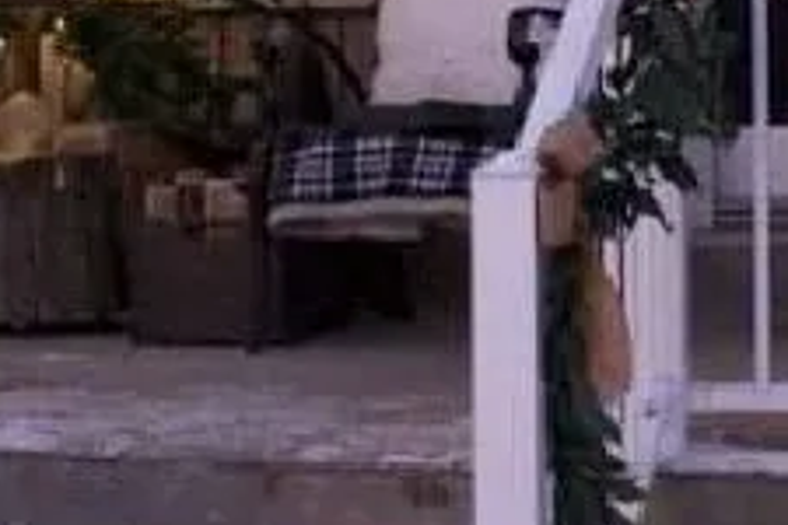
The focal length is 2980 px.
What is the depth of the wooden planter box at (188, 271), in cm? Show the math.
Edges: (127, 279), (264, 279)
Physical span ≈ 25.3 cm
Apparent span = 264 - 127 = 137 px
Depth = focal length × physical span / apparent span = 2980 × 25.3 / 137 = 550.3 cm
